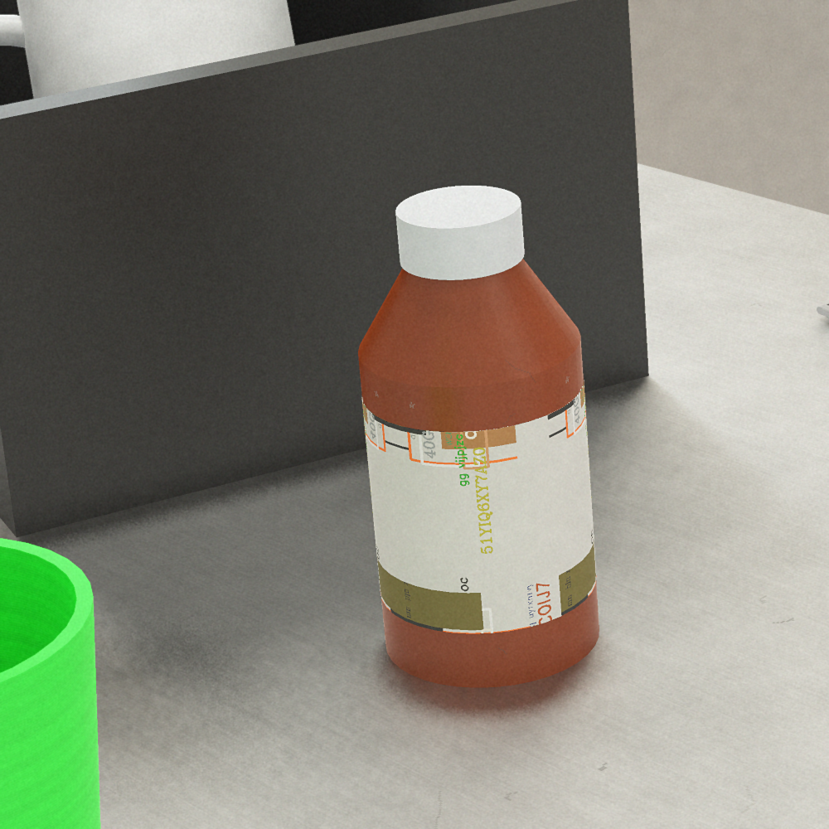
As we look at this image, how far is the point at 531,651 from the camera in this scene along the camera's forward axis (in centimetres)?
75.9

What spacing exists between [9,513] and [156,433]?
0.047m

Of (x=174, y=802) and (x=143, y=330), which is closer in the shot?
(x=174, y=802)

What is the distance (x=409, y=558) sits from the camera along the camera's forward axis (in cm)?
75.5

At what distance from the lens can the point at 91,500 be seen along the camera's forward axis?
0.869 metres

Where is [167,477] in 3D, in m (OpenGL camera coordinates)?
(-0.070, -0.018, -0.877)

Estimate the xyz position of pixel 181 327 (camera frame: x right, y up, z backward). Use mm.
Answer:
(-65, 24, -863)

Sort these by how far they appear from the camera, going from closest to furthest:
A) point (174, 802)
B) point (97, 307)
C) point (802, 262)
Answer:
1. point (174, 802)
2. point (97, 307)
3. point (802, 262)

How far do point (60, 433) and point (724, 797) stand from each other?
243mm

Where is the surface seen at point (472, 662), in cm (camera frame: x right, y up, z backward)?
(1.4, -6.1, -75.9)

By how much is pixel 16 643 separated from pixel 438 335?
17.1cm

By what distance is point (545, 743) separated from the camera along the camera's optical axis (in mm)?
733

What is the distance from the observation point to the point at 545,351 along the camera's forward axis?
73.6 centimetres

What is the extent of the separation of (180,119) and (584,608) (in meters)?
0.182

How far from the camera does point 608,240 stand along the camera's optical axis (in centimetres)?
91.2

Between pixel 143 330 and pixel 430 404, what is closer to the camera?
pixel 430 404

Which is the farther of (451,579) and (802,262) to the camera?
(802,262)

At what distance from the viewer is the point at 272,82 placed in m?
0.850

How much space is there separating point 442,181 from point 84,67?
0.468 feet

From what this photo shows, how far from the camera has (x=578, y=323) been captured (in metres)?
0.917

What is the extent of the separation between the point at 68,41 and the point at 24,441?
6.55 inches

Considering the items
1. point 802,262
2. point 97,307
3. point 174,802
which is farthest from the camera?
point 802,262

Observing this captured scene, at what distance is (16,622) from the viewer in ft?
1.948
